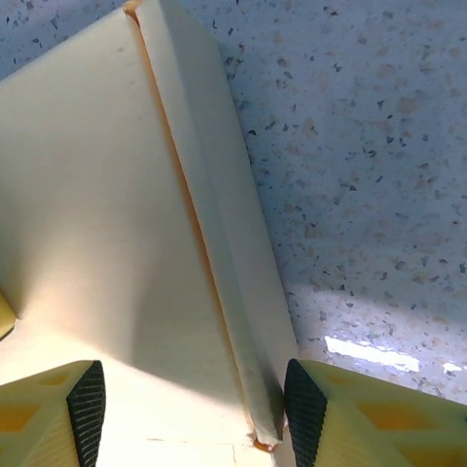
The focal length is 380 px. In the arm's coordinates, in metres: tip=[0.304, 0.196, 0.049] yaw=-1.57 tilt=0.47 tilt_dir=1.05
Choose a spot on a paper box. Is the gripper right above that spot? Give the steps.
Paper box: at (89, 182)
Going straight down, the gripper lands at: (195, 378)
Offset right in the picture ≈ -0.027 m
Offset up in the picture ≈ 0.047 m
Picture right, in the arm's axes = (cos(yaw), sin(yaw)) = (cos(-1.57), sin(-1.57)) = (0.001, -1.000)
Picture up, in the arm's axes = (-sin(yaw), cos(yaw)) = (1.000, 0.001)
Move = offset right × picture right + offset up × picture up = -0.027 × (0.001, -1.000) + 0.047 × (1.000, 0.001) = (0.047, 0.027) m
Target = tip + move = (0.304, 0.196) + (0.047, 0.027) = (0.351, 0.223) m
Distance to move = √(0.047² + 0.027²) = 0.054 m
Lined up (within 0.02 m)? 0.054 ≥ 0.02, so no
